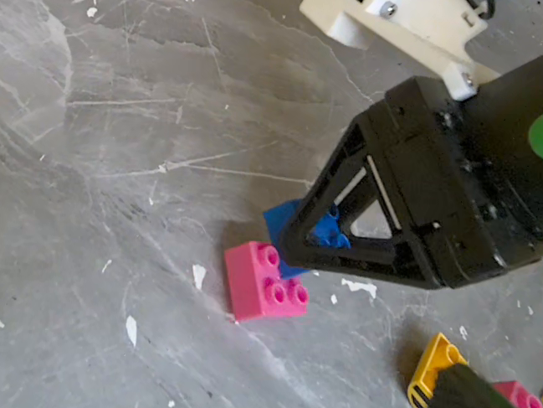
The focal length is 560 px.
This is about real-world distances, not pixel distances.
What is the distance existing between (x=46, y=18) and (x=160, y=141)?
0.089 m

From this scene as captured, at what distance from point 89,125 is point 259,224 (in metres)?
0.105

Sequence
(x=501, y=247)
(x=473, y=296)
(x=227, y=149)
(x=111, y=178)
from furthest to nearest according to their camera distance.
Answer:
(x=473, y=296)
(x=227, y=149)
(x=111, y=178)
(x=501, y=247)

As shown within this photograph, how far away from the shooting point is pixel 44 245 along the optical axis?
24.8cm

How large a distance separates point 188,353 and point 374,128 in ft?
0.415

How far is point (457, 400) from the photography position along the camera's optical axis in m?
0.104

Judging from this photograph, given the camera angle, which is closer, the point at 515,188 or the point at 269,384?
the point at 515,188

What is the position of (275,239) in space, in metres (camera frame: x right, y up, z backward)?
(0.000, -0.014, -0.284)

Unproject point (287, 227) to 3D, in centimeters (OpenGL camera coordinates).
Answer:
(0.5, -0.8, -27.1)

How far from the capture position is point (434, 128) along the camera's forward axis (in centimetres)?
22.7

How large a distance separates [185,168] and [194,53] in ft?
0.237

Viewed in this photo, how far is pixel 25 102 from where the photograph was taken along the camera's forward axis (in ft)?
0.849

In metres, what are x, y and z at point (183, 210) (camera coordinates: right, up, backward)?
(-0.046, -0.003, -0.294)

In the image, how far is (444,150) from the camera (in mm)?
224

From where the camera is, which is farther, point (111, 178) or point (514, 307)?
point (514, 307)

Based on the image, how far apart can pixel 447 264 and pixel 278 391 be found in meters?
0.113

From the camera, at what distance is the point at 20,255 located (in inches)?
9.44

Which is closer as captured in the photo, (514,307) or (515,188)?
(515,188)

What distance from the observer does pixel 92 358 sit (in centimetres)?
24.8

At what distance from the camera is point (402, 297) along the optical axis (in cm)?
35.9

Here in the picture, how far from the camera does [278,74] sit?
1.189 ft

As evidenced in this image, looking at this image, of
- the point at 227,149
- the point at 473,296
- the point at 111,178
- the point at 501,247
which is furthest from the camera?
the point at 473,296
